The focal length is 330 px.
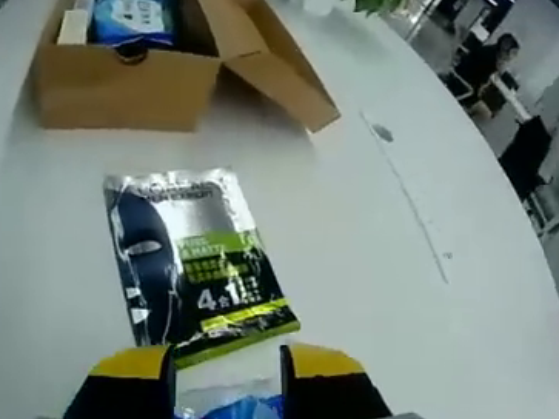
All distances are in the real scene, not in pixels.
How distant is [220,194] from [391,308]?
20.5 cm

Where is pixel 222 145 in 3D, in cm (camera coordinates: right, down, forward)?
(-5.7, -6.5, 32.0)

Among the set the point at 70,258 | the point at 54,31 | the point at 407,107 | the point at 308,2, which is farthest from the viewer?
the point at 308,2

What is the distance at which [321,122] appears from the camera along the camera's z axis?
35.7 centimetres

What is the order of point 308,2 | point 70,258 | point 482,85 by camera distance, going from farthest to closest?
point 482,85, point 308,2, point 70,258

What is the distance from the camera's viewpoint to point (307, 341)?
247 mm

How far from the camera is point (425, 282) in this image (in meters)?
0.354

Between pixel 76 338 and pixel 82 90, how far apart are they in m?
0.192

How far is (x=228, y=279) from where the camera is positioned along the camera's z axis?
243 mm

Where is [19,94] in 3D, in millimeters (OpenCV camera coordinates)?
(-257, -119, 235)

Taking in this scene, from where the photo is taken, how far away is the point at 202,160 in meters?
0.297

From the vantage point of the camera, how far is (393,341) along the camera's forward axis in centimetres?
28.7

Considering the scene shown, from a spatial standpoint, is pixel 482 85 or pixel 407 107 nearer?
pixel 407 107

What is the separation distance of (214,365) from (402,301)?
0.211 meters

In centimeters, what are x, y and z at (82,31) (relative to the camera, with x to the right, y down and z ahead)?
(-17.8, -17.0, 23.0)

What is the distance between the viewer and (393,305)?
1.019 ft

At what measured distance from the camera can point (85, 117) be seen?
9.53 inches

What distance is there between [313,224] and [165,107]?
0.584 feet

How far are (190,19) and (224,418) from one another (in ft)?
1.266

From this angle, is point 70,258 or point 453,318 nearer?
point 70,258

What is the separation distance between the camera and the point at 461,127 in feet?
2.536

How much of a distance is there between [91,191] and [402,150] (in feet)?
1.482
